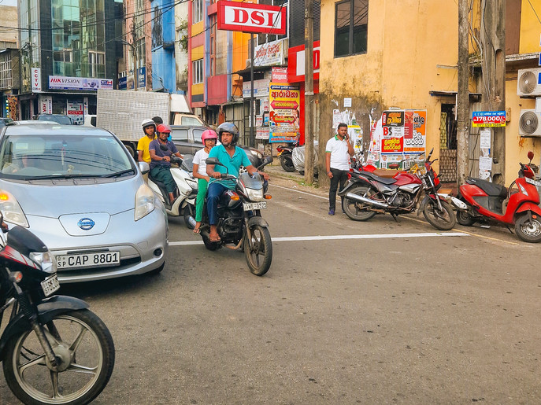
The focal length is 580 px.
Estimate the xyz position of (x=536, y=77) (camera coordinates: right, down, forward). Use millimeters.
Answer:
(5971, -2809, 13200)

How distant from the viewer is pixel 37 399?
347 cm

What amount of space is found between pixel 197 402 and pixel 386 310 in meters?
2.51

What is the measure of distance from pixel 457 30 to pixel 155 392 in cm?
1439

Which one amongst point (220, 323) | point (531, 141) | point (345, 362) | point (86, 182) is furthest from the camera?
point (531, 141)

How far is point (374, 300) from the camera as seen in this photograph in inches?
233

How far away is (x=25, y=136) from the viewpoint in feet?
23.3

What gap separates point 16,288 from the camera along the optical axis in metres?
3.26

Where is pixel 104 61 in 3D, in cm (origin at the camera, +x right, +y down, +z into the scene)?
(-1671, -1417, 5851)

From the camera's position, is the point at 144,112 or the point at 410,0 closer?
the point at 410,0

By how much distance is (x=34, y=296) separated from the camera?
3361 mm

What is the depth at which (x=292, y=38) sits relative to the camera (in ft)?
79.3

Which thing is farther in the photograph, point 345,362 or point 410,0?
point 410,0

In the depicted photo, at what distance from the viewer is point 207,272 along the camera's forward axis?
22.7 feet

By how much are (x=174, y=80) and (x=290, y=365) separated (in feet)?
132

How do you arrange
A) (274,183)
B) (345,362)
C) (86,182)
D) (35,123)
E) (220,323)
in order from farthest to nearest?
(274,183), (35,123), (86,182), (220,323), (345,362)

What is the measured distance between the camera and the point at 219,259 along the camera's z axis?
7624 mm

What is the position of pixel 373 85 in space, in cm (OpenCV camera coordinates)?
(272, -309, 1544)

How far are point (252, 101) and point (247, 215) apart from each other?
55.3 ft

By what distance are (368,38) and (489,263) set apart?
9279 mm

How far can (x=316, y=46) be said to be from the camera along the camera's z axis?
21700mm

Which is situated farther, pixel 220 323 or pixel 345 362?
pixel 220 323

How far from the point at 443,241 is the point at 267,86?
17550mm
